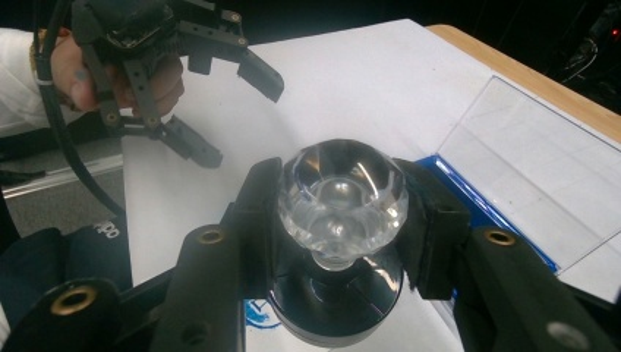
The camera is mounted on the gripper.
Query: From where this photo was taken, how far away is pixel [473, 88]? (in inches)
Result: 16.7in.
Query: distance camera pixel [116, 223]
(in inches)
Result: 13.1in.
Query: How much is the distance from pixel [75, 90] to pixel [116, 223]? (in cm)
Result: 18.0cm.
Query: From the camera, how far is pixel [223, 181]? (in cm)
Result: 29.7cm.
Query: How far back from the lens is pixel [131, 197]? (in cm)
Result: 28.1cm.
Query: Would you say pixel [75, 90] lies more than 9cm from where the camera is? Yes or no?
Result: Yes.
